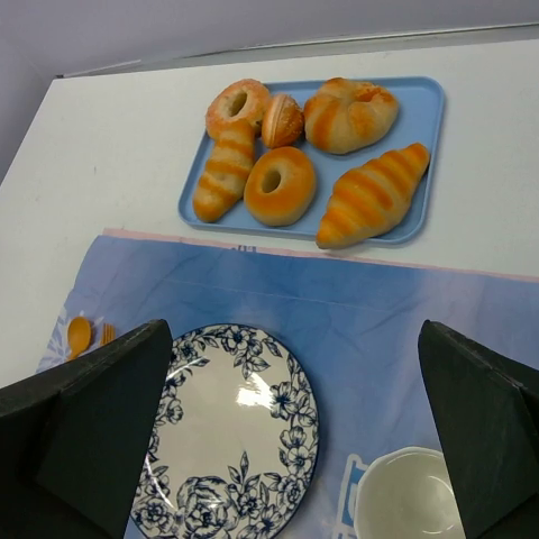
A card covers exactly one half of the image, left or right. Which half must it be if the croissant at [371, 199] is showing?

left

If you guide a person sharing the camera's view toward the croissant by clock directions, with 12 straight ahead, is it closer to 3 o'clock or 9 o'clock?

3 o'clock

